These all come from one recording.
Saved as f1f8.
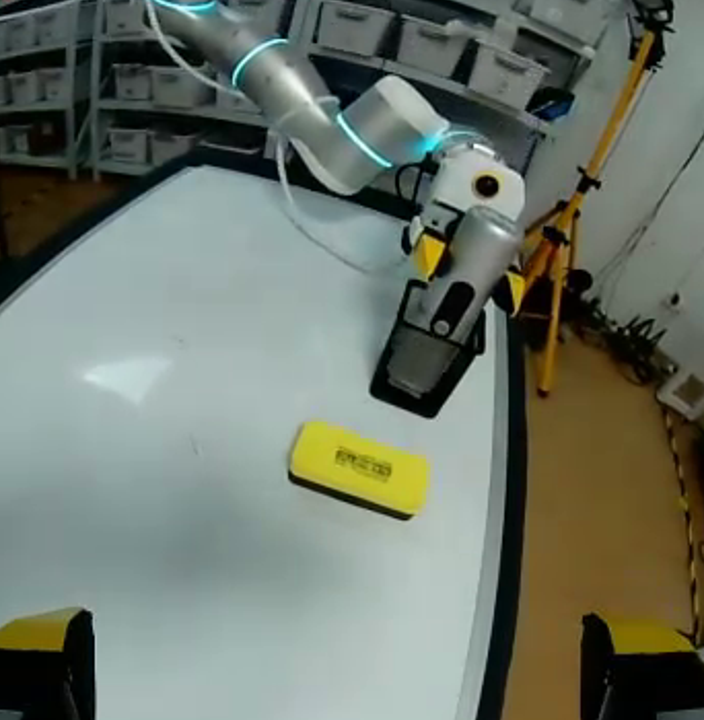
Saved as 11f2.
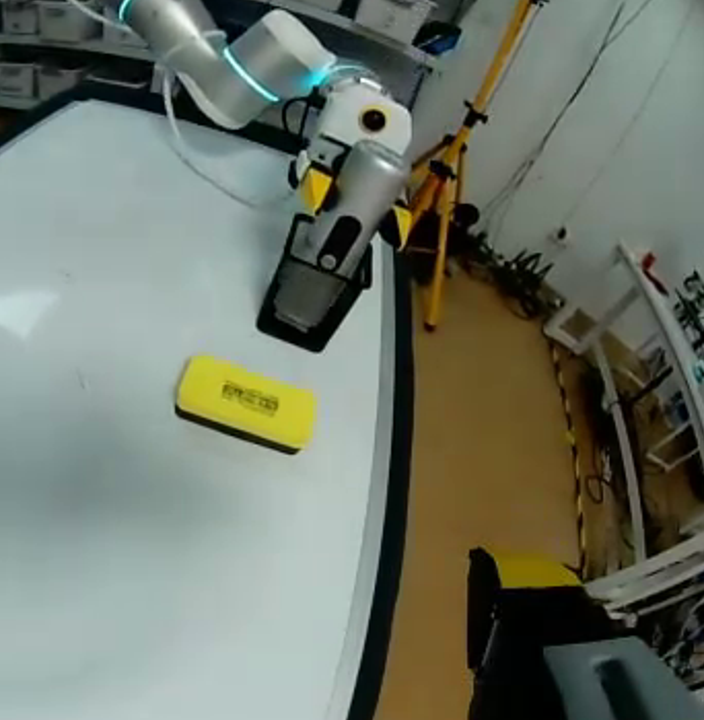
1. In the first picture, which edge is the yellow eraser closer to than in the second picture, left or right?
right
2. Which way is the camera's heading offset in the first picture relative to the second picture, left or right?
left
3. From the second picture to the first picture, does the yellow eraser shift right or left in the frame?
right
